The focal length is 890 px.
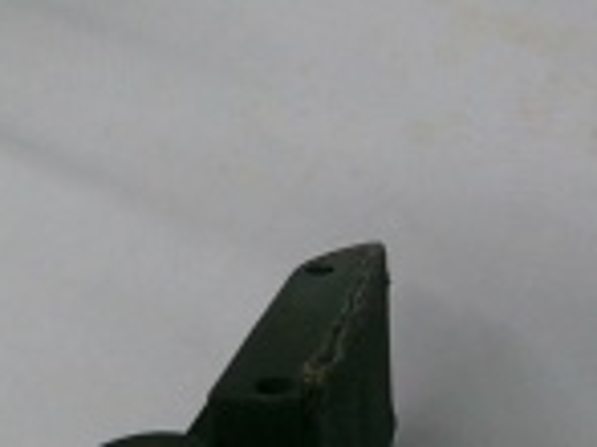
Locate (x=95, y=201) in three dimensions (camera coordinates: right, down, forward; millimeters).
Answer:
(-30, -3, 150)

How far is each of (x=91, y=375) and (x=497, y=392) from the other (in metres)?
0.057

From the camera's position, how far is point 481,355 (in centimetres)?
11.8

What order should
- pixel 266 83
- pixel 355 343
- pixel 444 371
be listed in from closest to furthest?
pixel 355 343 → pixel 444 371 → pixel 266 83

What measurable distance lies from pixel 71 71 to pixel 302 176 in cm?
5.1

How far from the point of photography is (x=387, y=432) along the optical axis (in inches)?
4.37

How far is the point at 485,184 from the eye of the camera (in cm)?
13.4

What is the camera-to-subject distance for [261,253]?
0.137m

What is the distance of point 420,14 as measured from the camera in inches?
6.26

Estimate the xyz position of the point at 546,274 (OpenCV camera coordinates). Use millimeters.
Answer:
(35, 7, 123)

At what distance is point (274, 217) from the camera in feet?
0.460

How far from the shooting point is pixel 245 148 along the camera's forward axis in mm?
150

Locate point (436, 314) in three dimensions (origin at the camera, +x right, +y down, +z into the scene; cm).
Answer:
(1.9, 1.3, 12.3)

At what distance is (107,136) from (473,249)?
6.6cm

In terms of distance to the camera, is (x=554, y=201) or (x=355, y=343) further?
(x=554, y=201)

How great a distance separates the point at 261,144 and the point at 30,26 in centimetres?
5.5

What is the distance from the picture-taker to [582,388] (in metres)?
0.112

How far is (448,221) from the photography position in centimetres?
13.2

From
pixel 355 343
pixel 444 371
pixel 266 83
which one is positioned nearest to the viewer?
pixel 355 343

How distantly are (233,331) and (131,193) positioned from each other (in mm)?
32

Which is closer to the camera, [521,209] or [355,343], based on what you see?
[355,343]
